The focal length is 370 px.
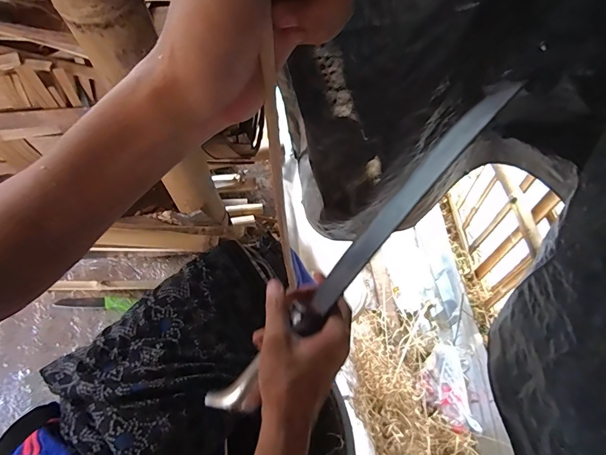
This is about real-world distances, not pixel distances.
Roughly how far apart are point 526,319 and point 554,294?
0.091 m

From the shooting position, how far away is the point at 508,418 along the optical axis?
2.061ft

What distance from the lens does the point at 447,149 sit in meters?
0.349

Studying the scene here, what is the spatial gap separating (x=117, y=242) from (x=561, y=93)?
83.9cm

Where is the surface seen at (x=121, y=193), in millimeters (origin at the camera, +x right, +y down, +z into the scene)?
(-106, -20, 216)

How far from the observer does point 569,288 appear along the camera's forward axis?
19.03 inches

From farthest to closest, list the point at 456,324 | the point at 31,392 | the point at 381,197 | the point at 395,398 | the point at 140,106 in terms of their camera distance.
the point at 456,324 > the point at 395,398 > the point at 381,197 > the point at 31,392 > the point at 140,106

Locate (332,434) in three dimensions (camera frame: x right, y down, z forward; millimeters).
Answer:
(56, 400, 713)

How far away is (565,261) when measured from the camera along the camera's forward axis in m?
0.488

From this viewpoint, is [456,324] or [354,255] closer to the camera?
[354,255]

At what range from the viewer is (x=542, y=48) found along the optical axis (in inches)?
24.04

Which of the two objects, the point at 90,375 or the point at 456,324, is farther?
the point at 456,324

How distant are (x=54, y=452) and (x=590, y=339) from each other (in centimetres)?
64.0

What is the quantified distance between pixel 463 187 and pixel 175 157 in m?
1.472

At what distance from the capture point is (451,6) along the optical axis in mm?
462

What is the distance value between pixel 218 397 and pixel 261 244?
31.7cm

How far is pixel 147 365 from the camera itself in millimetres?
458

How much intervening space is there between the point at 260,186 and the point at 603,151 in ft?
3.781

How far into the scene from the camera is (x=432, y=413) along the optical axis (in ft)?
3.347

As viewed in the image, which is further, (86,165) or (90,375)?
(90,375)

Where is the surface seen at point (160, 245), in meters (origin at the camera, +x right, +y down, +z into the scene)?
(-0.256, 0.033, 0.665)

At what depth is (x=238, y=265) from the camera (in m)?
0.571

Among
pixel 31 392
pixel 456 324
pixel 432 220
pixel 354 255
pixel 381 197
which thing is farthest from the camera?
pixel 432 220
